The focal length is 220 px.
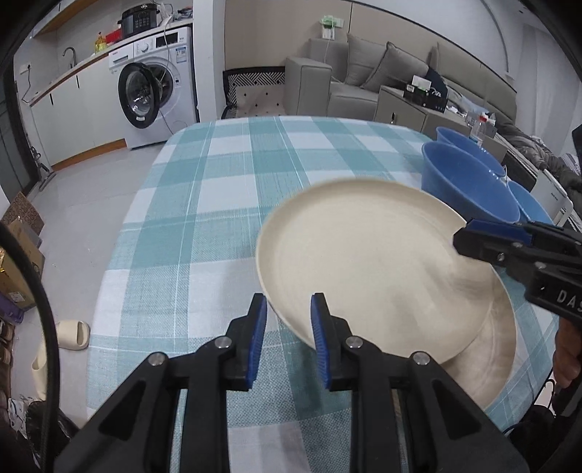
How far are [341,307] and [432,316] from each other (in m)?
0.079

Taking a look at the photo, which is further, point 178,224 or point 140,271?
point 178,224

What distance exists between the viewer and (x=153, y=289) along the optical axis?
0.596 feet

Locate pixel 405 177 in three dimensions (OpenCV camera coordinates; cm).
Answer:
(20.2, -11.2, 34.0)

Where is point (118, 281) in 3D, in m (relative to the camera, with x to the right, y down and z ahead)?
(-0.180, 0.042, 0.181)

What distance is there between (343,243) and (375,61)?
182.9 centimetres

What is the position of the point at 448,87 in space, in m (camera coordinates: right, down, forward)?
(1.227, -1.188, 1.067)

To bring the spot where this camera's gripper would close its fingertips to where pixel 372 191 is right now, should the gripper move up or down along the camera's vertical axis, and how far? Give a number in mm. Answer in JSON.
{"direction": "up", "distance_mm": 86}

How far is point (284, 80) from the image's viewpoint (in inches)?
62.67

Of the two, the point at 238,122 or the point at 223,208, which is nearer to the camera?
the point at 223,208

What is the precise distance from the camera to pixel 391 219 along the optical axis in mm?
197

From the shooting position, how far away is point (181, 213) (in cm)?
25.1

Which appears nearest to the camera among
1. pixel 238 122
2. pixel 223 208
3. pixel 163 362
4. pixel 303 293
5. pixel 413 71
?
pixel 163 362

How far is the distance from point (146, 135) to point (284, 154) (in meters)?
1.520

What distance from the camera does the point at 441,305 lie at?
147mm

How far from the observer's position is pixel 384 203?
0.207 m

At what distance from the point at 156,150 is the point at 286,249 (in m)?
1.602

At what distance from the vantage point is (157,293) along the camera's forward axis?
17.9 centimetres

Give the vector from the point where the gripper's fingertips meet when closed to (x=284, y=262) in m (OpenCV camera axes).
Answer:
(-0.003, -0.020, 0.024)

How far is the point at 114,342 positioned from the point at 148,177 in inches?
10.46

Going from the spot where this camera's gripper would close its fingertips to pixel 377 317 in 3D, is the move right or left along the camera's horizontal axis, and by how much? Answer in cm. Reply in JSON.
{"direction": "right", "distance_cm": 6.1}

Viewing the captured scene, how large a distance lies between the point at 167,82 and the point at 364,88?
1.416m

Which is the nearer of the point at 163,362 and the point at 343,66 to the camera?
the point at 163,362

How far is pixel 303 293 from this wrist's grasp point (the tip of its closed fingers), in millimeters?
15

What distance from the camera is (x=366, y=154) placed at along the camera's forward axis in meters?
0.382

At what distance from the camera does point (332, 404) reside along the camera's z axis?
13.1cm

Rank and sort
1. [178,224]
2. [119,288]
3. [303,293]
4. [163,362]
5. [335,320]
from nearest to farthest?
[163,362]
[335,320]
[303,293]
[119,288]
[178,224]
